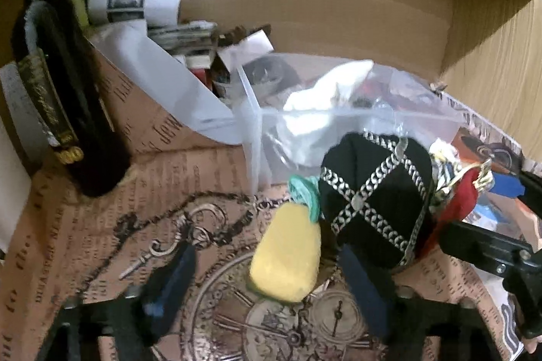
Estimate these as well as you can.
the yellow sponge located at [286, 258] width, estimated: 3.5 cm
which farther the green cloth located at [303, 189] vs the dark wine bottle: The dark wine bottle
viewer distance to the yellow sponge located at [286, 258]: 12.1 cm
